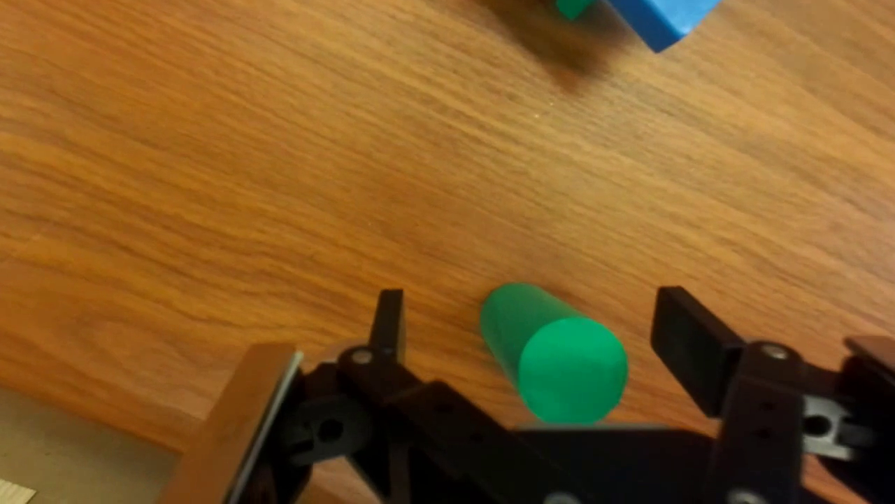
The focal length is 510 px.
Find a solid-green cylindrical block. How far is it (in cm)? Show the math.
Location: (557, 351)
Opposite edges: (516, 386), (585, 317)
Size in the image = sqrt((585 - 516)**2 + (386 - 317)**2) = 98 px
Real size ~ 2.6 cm
Depth = focal length * real size / size in the image = 510 * 2.6 / 98 = 13.5 cm
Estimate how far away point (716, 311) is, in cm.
21.0
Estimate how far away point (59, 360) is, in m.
0.19
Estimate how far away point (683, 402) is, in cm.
21.3
